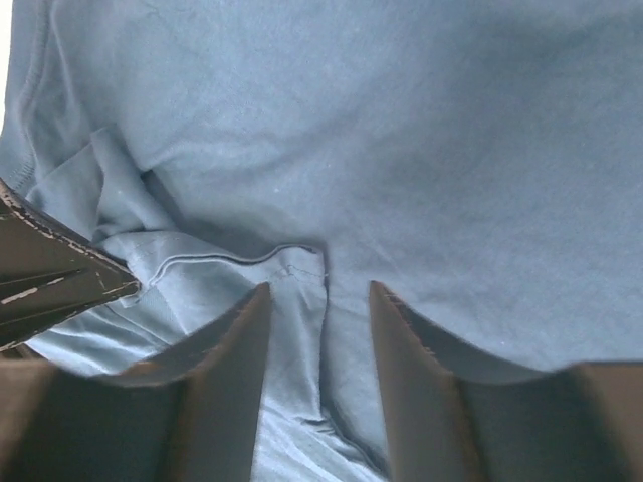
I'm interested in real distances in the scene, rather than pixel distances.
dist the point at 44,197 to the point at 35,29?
8.9 centimetres
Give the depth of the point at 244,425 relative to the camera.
10.1 centimetres
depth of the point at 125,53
19.1 centimetres
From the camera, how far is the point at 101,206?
21.4 centimetres
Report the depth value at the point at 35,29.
20.2 centimetres
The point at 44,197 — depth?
22.9 centimetres
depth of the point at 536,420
4.2 centimetres
